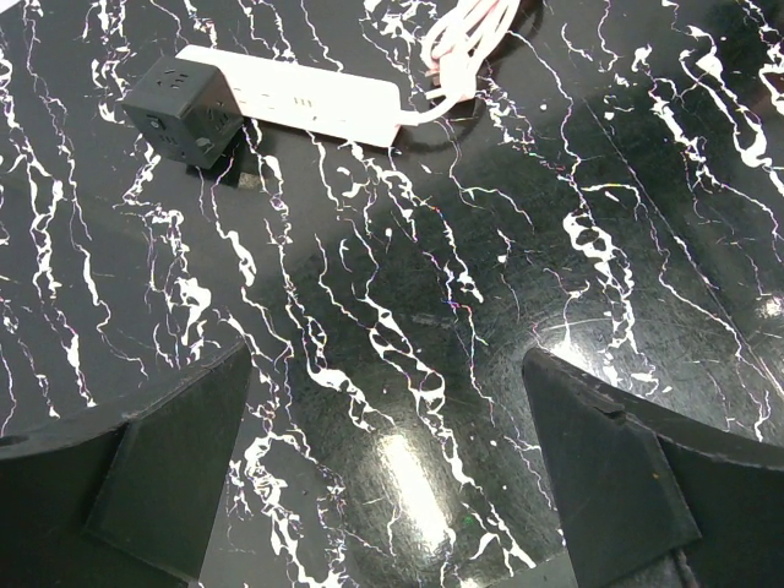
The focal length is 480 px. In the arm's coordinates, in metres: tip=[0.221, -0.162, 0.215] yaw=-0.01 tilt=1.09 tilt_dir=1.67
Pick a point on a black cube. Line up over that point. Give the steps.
Black cube: at (184, 109)
Spot straight below the gripper: (446, 384)
Error right in the picture ≈ -0.189 m
Error up in the picture ≈ 0.200 m
Picture right, in the arm's axes = (cos(yaw), sin(yaw)) = (cos(-0.01), sin(-0.01)) = (1.000, -0.010)
Picture up, in the arm's axes = (-sin(yaw), cos(yaw)) = (0.010, 1.000)
Move = error right * picture right + error up * picture up = -0.189 * (1.000, -0.010) + 0.200 * (0.010, 1.000) = (-0.187, 0.202) m
Goal = tip + move = (0.221, -0.162) + (-0.187, 0.202) = (0.034, 0.040) m
Length of the move = sqrt((-0.187)^2 + 0.202^2) = 0.275 m
Lined up already (within 0.02 m)? 0.275 >= 0.02, so no
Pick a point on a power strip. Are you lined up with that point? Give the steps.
Power strip: at (349, 107)
Spot straight below the gripper: (446, 384)
Error right in the picture ≈ -0.069 m
Error up in the picture ≈ 0.208 m
Picture right, in the arm's axes = (cos(yaw), sin(yaw)) = (cos(-0.01), sin(-0.01)) = (1.000, -0.010)
Picture up, in the arm's axes = (-sin(yaw), cos(yaw)) = (0.010, 1.000)
Move = error right * picture right + error up * picture up = -0.069 * (1.000, -0.010) + 0.208 * (0.010, 1.000) = (-0.067, 0.209) m
Goal = tip + move = (0.221, -0.162) + (-0.067, 0.209) = (0.154, 0.047) m
Length of the move = sqrt((-0.067)^2 + 0.209^2) = 0.219 m
Lined up (within 0.02 m)? 0.219 >= 0.02, so no
